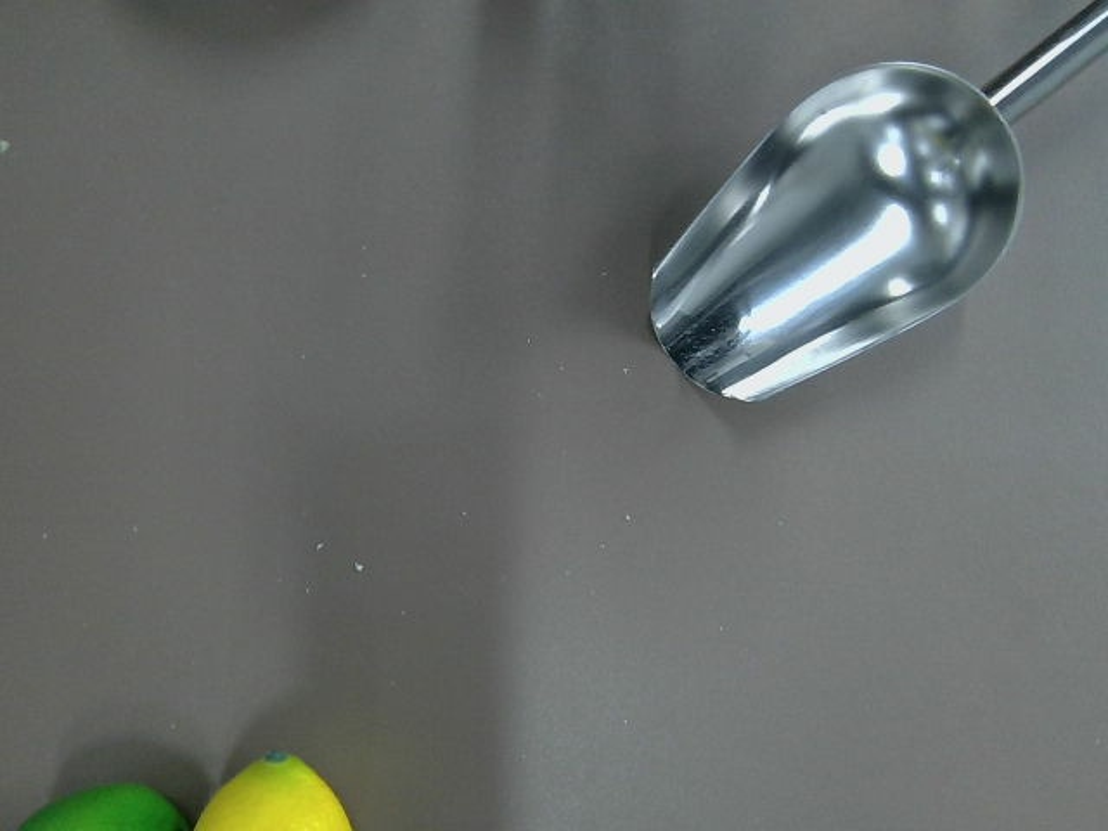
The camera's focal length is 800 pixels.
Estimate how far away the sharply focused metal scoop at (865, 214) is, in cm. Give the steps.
True size ~ 17.2 cm
Opposite edges: (698, 382), (1025, 55)
Size in pixels = sqrt((1025 - 698)**2 + (382 - 55)**2) = 462 px
Distance from the camera = focal length * true size / size in pixels = 800 * 17.2 / 462 = 29.8 cm
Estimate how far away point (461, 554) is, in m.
0.348
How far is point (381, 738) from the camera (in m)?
0.349
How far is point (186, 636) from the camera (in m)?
0.353
